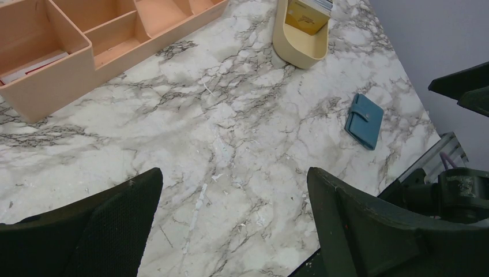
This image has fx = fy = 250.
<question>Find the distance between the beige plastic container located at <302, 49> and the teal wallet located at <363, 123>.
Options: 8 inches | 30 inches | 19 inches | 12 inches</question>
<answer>8 inches</answer>
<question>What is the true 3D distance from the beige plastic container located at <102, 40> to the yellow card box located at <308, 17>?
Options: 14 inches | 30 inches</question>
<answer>14 inches</answer>
